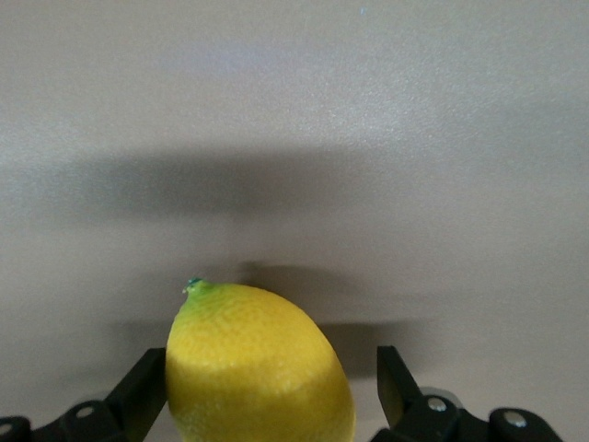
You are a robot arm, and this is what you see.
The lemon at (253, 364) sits 1.9 inches from the gripper's fingertips.
